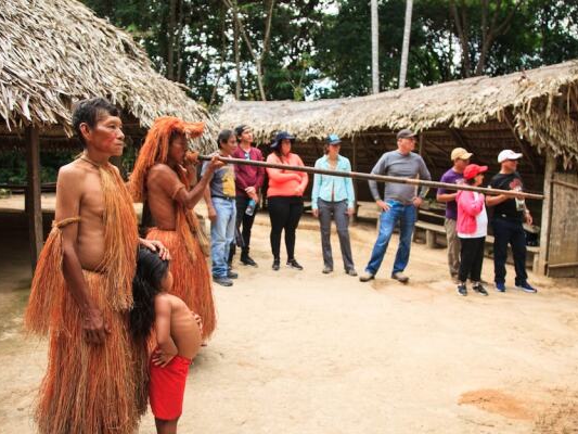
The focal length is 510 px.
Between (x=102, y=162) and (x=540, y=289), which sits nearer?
(x=102, y=162)

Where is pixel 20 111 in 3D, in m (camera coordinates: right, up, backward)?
(-2.35, 0.92, -4.43)

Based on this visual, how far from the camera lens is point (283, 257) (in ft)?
25.7

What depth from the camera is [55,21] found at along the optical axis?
6206 millimetres

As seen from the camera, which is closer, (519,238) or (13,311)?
(13,311)

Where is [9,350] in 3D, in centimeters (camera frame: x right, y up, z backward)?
(-210, -101, -382)

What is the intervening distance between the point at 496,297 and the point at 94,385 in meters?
4.97

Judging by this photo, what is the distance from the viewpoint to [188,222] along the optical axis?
326 centimetres

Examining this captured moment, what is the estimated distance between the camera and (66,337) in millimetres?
2050

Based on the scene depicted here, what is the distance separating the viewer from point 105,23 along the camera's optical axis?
24.2ft

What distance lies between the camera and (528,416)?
2.94 m

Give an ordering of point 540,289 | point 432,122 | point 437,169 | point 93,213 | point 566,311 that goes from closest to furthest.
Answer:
point 93,213 → point 566,311 → point 540,289 → point 432,122 → point 437,169

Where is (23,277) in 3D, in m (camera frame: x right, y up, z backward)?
(-3.04, -0.69, -5.80)

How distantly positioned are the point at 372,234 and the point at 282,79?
11.8 meters

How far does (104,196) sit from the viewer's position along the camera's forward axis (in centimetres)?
206

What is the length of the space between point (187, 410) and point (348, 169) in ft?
14.4

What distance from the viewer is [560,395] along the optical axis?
3.24 metres

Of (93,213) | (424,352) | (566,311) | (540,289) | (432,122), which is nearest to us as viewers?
(93,213)

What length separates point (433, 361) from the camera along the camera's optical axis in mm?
3780

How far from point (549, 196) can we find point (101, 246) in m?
6.83

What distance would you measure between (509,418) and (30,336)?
3.46m

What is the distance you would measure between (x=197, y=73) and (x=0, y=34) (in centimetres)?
1803

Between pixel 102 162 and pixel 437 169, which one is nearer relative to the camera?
pixel 102 162
